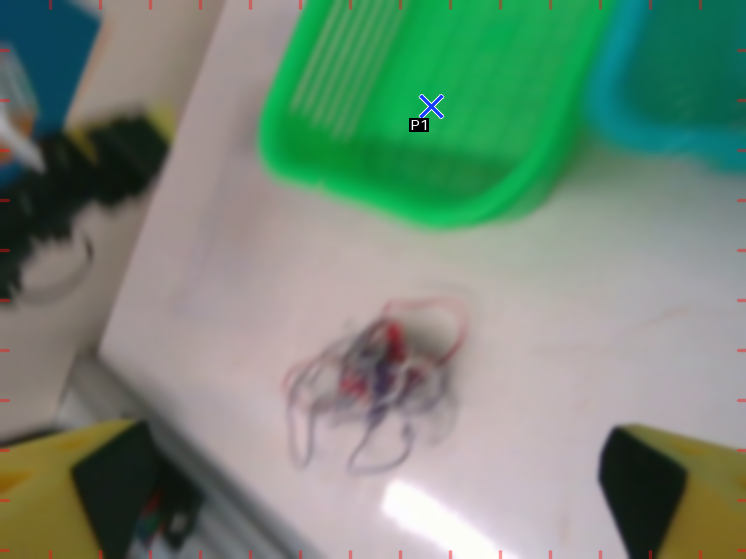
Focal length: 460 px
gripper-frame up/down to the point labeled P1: Up: 0.03m.
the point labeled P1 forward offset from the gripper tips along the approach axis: 0.36m.
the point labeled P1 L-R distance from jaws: Right: 0.05m.
